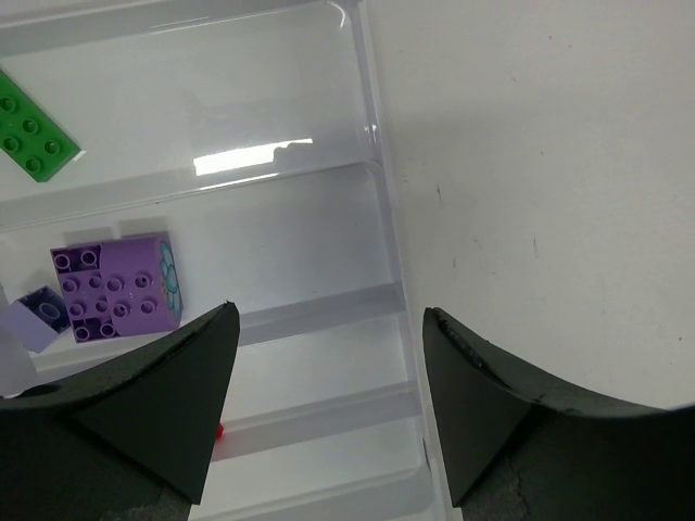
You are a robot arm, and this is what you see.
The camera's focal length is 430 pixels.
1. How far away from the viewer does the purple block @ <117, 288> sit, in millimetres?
252 millimetres.
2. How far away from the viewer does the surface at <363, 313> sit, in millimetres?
313 millimetres.
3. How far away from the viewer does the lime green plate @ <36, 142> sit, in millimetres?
256 millimetres.
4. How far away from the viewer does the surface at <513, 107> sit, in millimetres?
294 millimetres.
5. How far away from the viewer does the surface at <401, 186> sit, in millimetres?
299 millimetres.
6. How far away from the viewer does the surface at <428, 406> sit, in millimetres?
338 millimetres.
